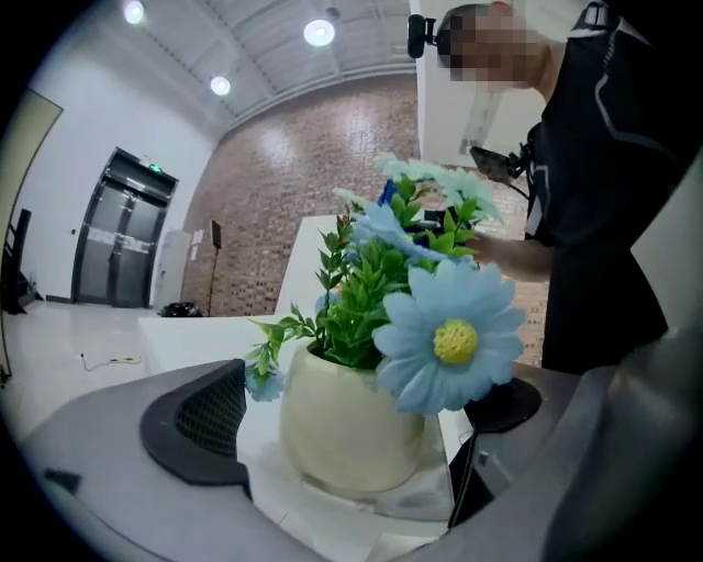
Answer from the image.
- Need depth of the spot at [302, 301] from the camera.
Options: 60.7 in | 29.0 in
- 60.7 in
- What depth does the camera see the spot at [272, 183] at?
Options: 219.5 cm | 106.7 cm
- 219.5 cm
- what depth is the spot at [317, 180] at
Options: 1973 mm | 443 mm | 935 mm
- 1973 mm
